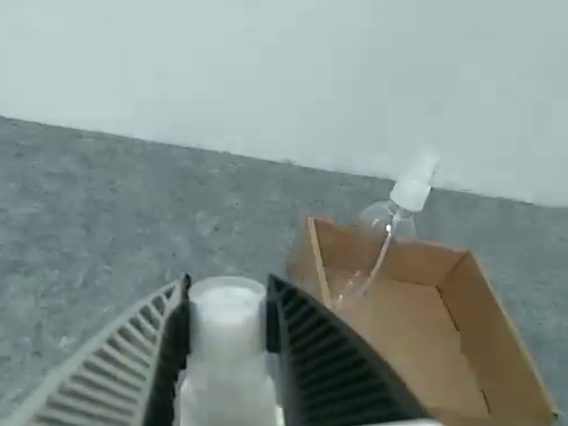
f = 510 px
Point (29, 419) and point (453, 217) differ in depth, and the closer of them is point (29, 419).
Point (432, 355) has a depth from the camera of 455 mm.
Between point (76, 300) and point (490, 261), the nearer to the camera turns out to be point (76, 300).
Point (29, 419) and point (432, 355) sit about 422 mm from each other.
Of point (130, 284) and point (525, 322), the one in front from the camera's view is point (130, 284).
The straight-line distance between point (130, 284) and point (525, 322) is 381 mm.
